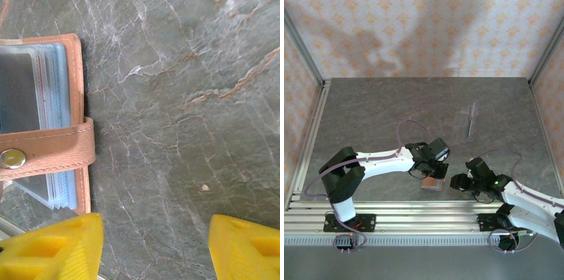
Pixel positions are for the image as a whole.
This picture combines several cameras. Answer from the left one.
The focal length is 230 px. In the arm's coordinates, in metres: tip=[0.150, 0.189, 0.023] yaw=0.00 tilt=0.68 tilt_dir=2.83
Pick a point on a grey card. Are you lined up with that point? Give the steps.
Grey card: pixel (15, 93)
Spot straight below the gripper: (174, 210)
Gap right in the picture ~ -0.093 m
Gap up in the picture ~ 0.049 m
Picture right, in the arm's axes = (cos(yaw), sin(yaw)) = (cos(0.00), sin(0.00)) = (1.000, 0.000)
Picture up, in the arm's axes = (-sin(yaw), cos(yaw)) = (0.000, 1.000)
Move = gap right * picture right + gap up * picture up = -0.093 * (1.000, 0.000) + 0.049 * (0.000, 1.000) = (-0.093, 0.049) m
New position = tip + move = (0.150, 0.189) + (-0.093, 0.049) = (0.057, 0.238) m
Distance to move = sqrt((-0.093)**2 + 0.049**2) = 0.105 m
Lined up (within 0.02 m)? 0.105 >= 0.02, so no
